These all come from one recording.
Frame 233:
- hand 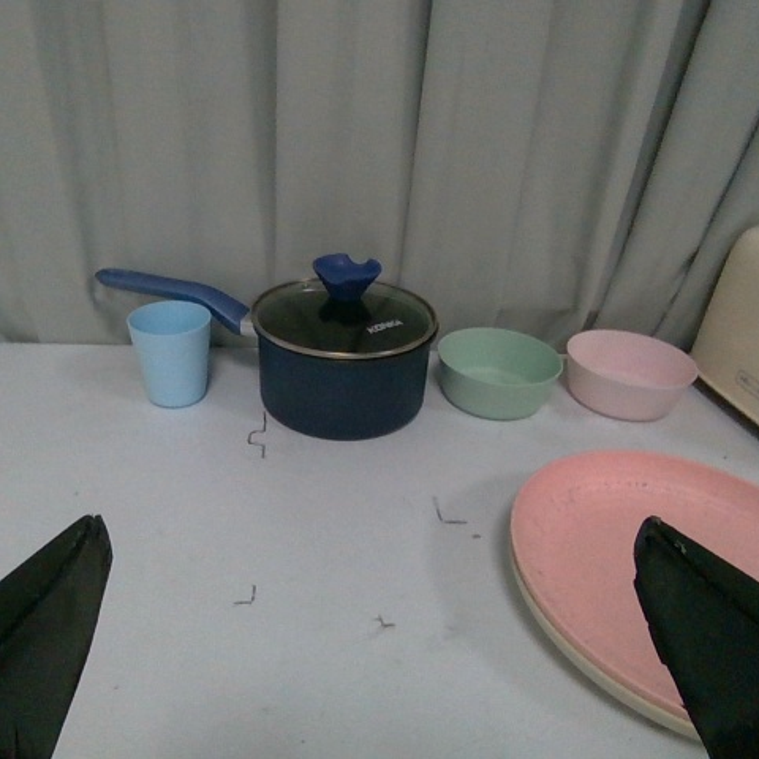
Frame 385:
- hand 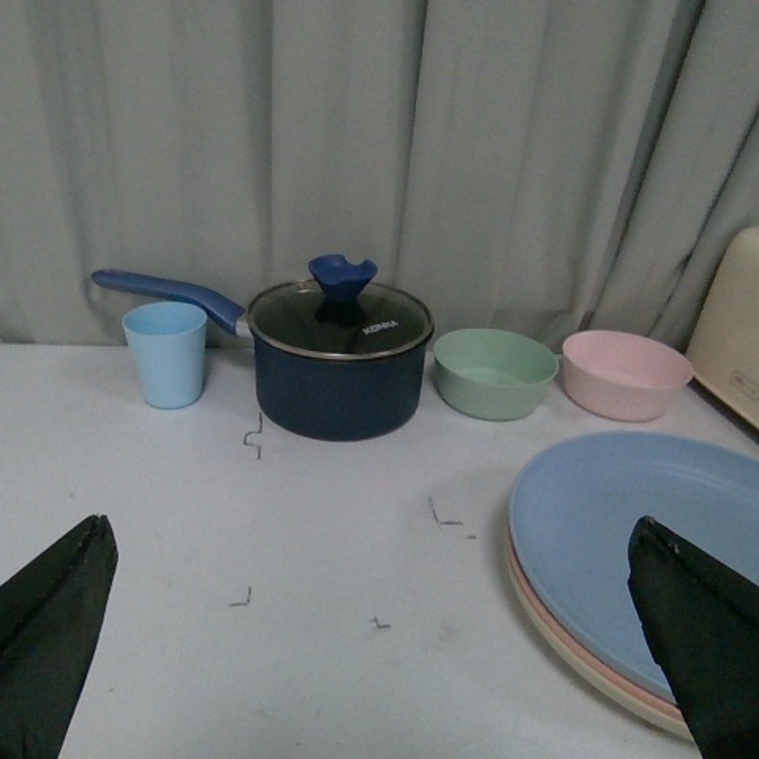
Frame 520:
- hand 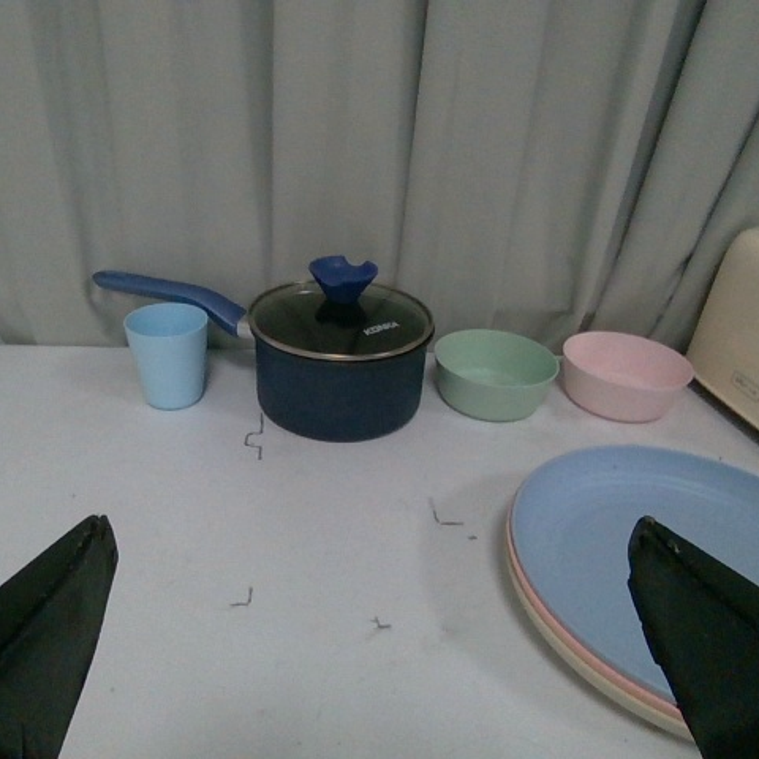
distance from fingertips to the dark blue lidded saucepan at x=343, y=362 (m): 0.406
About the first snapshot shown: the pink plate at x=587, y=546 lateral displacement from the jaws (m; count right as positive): +0.192
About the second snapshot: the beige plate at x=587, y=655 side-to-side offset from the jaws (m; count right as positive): +0.147
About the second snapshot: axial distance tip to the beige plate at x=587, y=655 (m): 0.145
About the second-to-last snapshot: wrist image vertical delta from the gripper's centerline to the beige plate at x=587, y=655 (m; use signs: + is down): +0.226
